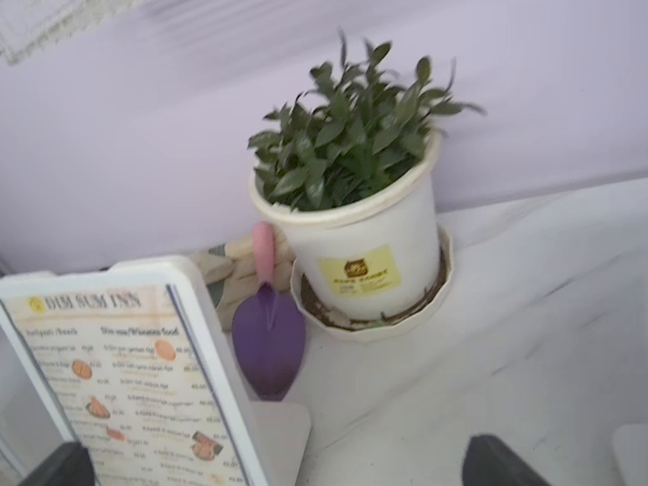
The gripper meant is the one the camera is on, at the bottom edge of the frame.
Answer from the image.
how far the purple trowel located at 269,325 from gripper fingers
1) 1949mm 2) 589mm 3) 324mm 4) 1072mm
3
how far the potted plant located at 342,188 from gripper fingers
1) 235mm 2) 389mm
1
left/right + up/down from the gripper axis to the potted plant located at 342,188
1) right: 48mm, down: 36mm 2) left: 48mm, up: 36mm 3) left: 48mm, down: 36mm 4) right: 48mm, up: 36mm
1
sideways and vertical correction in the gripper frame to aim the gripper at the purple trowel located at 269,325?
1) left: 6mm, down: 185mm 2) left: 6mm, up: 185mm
1
